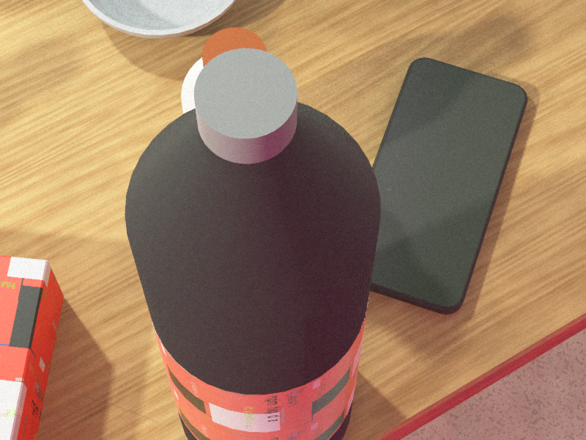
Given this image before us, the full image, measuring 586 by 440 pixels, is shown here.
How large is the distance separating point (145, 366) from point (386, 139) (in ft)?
0.587

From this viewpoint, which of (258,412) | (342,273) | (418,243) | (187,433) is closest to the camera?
(342,273)

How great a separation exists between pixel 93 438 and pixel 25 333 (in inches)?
2.72

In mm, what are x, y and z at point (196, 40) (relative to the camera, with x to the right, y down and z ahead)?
(-55, -102, 747)

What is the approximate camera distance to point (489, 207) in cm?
69.5

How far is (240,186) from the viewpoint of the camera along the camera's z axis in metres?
0.396

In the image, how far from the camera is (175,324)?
1.498ft

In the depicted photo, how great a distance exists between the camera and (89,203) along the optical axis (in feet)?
2.314

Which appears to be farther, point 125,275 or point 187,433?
point 125,275

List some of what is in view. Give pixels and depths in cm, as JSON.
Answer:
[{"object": "bottle", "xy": [256, 255], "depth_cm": 41.2}]

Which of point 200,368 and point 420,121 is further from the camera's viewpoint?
point 420,121

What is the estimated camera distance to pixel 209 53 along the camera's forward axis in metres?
0.605

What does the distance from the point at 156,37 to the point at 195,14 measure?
3.7 centimetres

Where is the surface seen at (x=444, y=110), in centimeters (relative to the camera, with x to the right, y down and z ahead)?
(8.3, -6.0, 72.0)

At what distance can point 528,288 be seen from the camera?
686mm

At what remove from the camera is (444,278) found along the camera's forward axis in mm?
679

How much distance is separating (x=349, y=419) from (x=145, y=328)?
0.116m

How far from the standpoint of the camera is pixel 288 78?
14.93 inches
